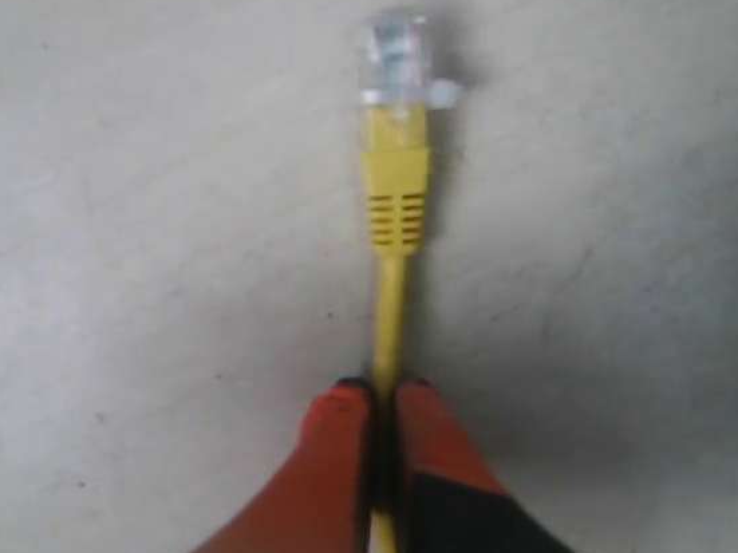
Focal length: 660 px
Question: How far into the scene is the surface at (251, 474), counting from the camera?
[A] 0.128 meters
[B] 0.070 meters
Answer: [A]

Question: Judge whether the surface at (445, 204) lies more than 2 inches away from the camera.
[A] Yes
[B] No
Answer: [A]

